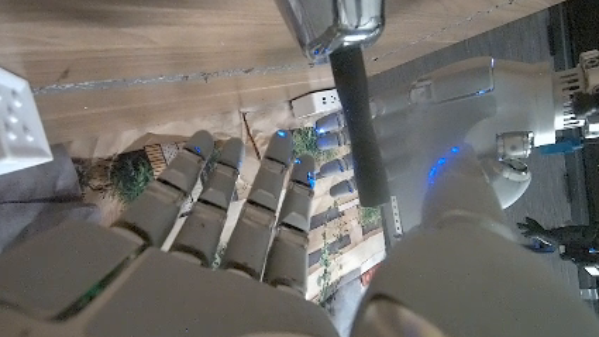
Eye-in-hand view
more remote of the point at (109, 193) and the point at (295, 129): The point at (295, 129)
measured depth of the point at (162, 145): 534 millimeters
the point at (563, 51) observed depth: 1506 millimeters
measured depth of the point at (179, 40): 217 millimeters
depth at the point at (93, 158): 453 millimeters
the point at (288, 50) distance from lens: 335 millimeters
